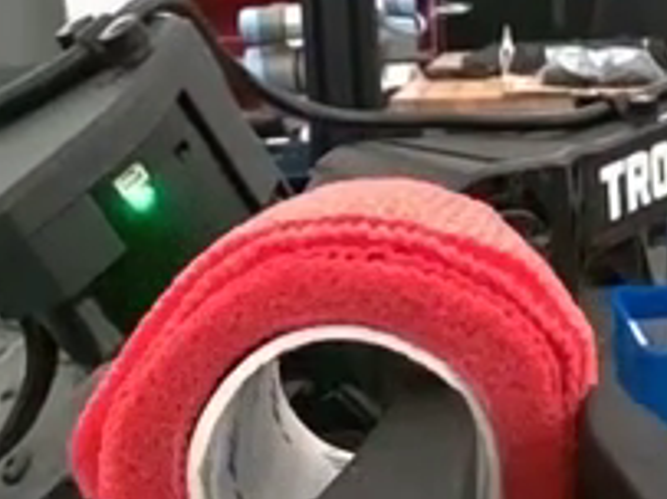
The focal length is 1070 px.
Camera-to-bandage near [530, 428] range? Answer in centimetres. -> 9.6 cm
What depth would a depth sensor at the camera report for the white core near [264, 448]? Answer in centimetres. -> 11.4 cm
How distant is the white core near [264, 448] from the bandage near [530, 428]? Answer in centimetres. -> 3.1 cm
What depth would a depth sensor at the camera report for pixel [563, 70]? Answer in centimetres. -> 242.2 cm
which of pixel [645, 366] and pixel [195, 175] does the camera see from farther away -> pixel [645, 366]
